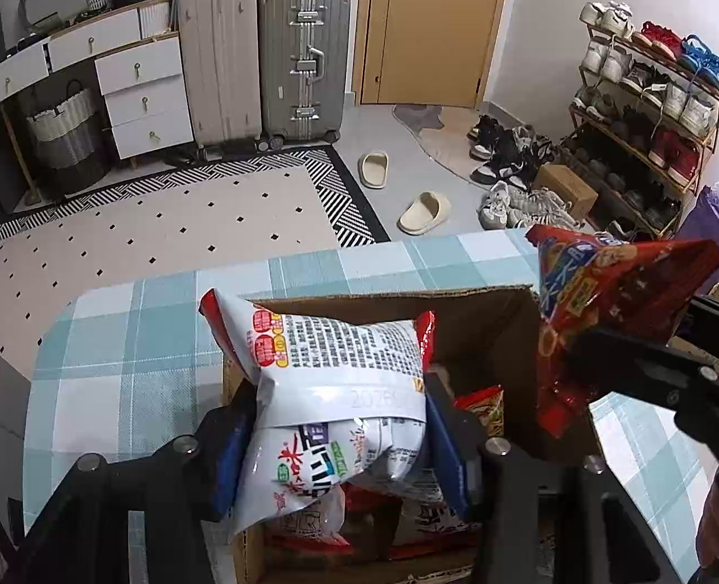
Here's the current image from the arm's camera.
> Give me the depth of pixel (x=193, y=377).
~29.7 centimetres
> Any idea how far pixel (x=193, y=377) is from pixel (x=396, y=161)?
~164.5 centimetres
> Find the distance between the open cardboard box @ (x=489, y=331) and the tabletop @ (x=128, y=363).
~35.2 centimetres
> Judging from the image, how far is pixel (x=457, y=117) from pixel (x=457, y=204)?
~128.0 centimetres
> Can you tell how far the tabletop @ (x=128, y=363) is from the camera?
~29.4 centimetres
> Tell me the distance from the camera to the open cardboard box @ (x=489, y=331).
~27.0 centimetres
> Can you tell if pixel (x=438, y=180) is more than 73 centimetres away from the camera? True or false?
True
